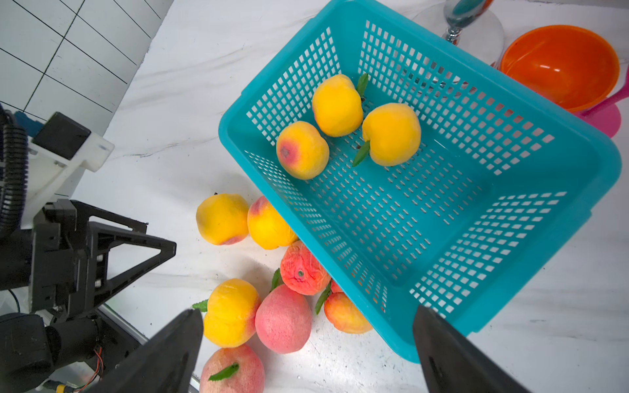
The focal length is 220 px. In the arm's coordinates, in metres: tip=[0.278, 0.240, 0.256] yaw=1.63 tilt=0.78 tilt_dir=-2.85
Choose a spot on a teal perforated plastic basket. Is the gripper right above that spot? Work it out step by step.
Teal perforated plastic basket: pixel (437, 231)
Going straight down, the gripper lands at: (341, 287)
Error right in the image ≈ 0.129 m
Error up in the image ≈ 0.067 m
Image right, in the arm's axes = (cos(yaw), sin(yaw)) = (cos(1.63), sin(1.63)) = (-0.059, 0.998)
Image up, in the arm's axes = (-sin(yaw), cos(yaw)) = (-0.998, -0.059)
Move = error right × image right + error up × image up = 0.129 × (-0.059, 0.998) + 0.067 × (-0.998, -0.059) = (-0.074, 0.125) m
New position = tip + move = (0.278, 0.240) + (-0.074, 0.125) = (0.204, 0.365) m
Distance to move = √((-0.074)² + 0.125²) = 0.145 m
Lined up (within 0.02 m)? 0.145 ≥ 0.02, so no
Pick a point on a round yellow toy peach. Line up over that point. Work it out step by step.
Round yellow toy peach: pixel (302, 148)
Going straight down, the gripper lands at: (341, 287)
Error right in the image ≈ -0.047 m
Error up in the image ≈ 0.168 m
Image right, in the arm's axes = (cos(yaw), sin(yaw)) = (cos(1.63), sin(1.63)) = (-0.059, 0.998)
Image up, in the arm's axes = (-sin(yaw), cos(yaw)) = (-0.998, -0.059)
Move = error right × image right + error up × image up = -0.047 × (-0.059, 0.998) + 0.168 × (-0.998, -0.059) = (-0.165, -0.057) m
New position = tip + move = (0.278, 0.240) + (-0.165, -0.057) = (0.113, 0.183) m
Distance to move = √((-0.165)² + (-0.057)²) = 0.175 m
Already lined up (within 0.02 m)? 0.175 ≥ 0.02, so no
